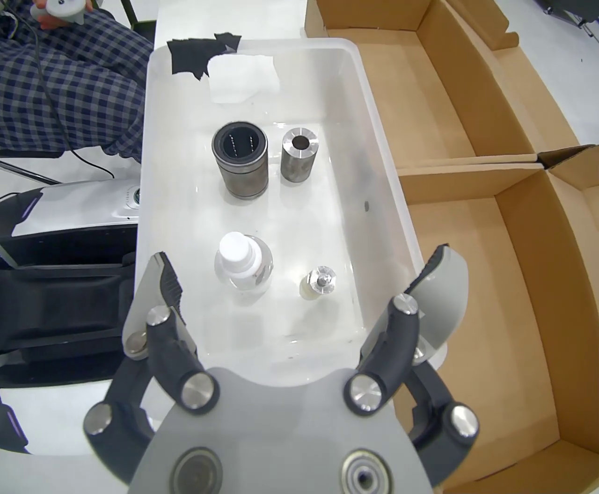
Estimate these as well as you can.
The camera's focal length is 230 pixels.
**Question:** Jaw opening for the linear bearing at 241,159, in inches?
**Answer:** 1.8

**Question:** The linear bearing at 241,159 — how long is it, in inches?
**Answer:** 3.1

